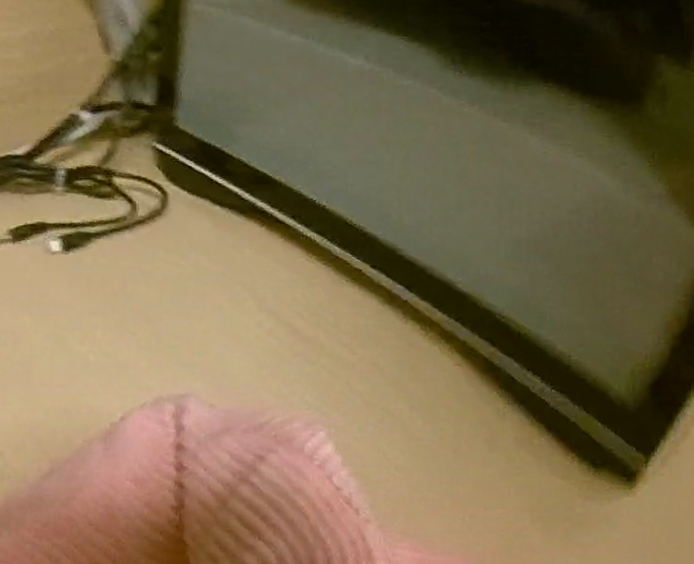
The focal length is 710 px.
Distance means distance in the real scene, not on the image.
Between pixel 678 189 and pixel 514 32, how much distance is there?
9.5 centimetres

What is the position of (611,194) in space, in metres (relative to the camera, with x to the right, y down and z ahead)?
(0.111, -0.039, 0.286)

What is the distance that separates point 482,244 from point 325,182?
0.312 ft

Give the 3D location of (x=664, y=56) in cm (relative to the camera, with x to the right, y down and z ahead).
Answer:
(12.7, -9.2, 25.5)

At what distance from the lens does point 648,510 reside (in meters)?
0.305

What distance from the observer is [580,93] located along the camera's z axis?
0.932 ft

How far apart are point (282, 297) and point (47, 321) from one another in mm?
121

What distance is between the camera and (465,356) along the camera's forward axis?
368 millimetres

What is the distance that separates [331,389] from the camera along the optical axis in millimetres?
323

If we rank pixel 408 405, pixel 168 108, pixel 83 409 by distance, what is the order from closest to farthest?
pixel 83 409 → pixel 408 405 → pixel 168 108

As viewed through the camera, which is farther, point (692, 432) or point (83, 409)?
point (692, 432)

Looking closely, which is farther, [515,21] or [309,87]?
[309,87]

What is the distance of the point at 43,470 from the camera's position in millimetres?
249

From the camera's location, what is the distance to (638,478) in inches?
12.36

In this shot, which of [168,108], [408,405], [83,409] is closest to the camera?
[83,409]

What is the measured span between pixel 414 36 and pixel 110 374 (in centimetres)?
21.0

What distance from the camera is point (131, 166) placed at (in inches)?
17.74

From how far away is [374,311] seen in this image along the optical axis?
383 mm

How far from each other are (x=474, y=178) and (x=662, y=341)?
0.110 meters

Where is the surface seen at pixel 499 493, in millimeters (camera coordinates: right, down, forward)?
(67, 87, 293)

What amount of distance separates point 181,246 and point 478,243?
16.4 cm

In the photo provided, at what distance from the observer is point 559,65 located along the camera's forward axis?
0.287m

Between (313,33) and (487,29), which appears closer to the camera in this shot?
(487,29)
